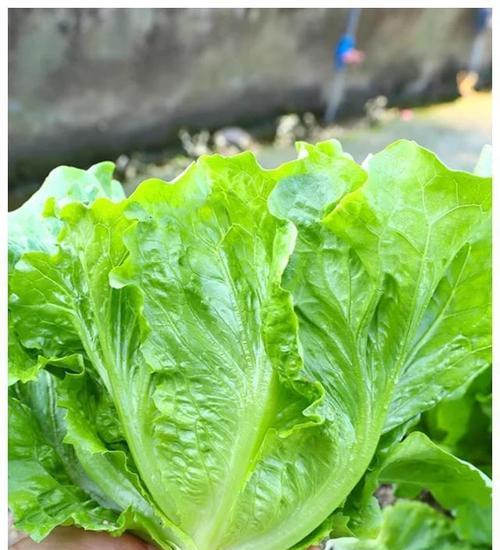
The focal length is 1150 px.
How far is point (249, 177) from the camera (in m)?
0.55
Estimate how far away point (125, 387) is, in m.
0.56
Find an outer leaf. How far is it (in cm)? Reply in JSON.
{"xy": [49, 470], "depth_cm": 58.6}
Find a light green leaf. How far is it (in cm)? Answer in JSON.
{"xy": [55, 198], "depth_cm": 59.5}
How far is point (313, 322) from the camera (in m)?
0.56
